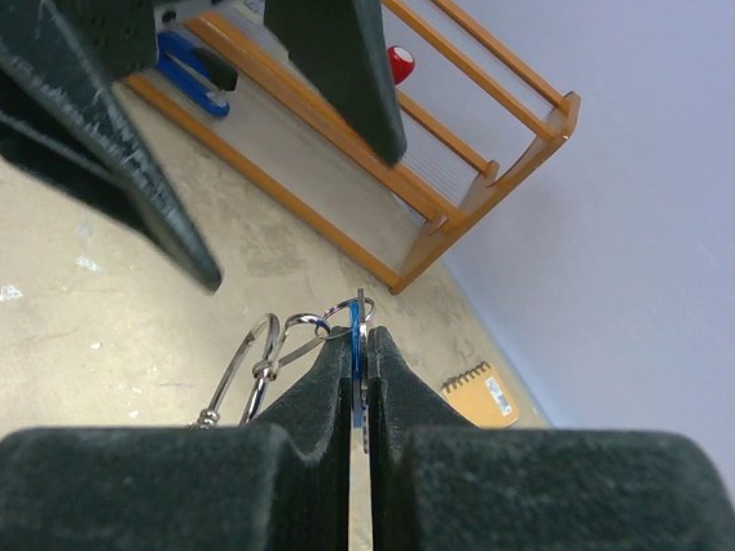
From the lens, the surface at (115, 226) is about 52.5 centimetres away.
In this image, the depth of the surface at (74, 384) is roughly 42.8 centimetres.
Going straight from the surface at (51, 367) to the surface at (572, 31) covers 65.5 centimetres.
The scene depth at the surface at (474, 78) is 46.8 centimetres.
The scene depth at the surface at (716, 422) is 58.1 centimetres.
